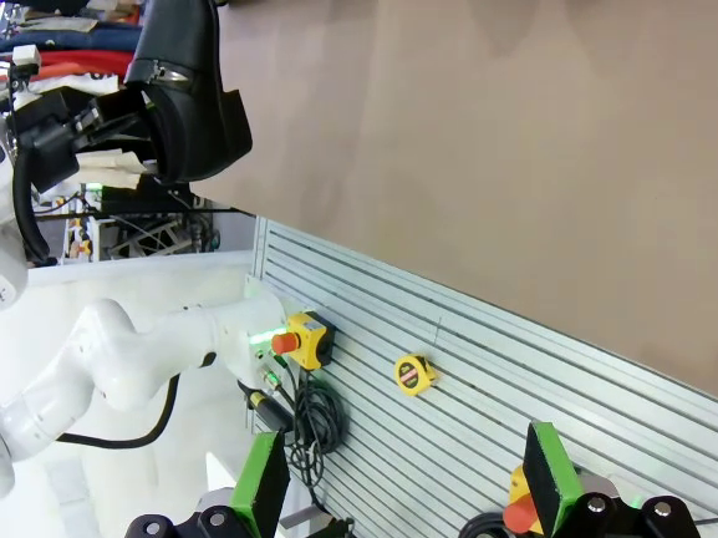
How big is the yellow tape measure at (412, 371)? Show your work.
Real span ≈ 5.9 cm
Opposite edges: (401, 358), (426, 388)
Span in the image = √((426 - 401)² + (388 - 358)²) = 39 px
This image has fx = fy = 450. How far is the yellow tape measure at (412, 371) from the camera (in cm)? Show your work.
Distance = focal length · real span / span in the image = 450 · 5.9 / 39 = 68.1 cm
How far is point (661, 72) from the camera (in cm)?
27.2
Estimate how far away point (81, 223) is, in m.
2.71
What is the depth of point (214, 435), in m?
1.93
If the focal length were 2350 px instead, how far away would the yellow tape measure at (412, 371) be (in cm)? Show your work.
Distance = focal length · real span / span in the image = 2350 · 5.9 / 39 = 355.5 cm
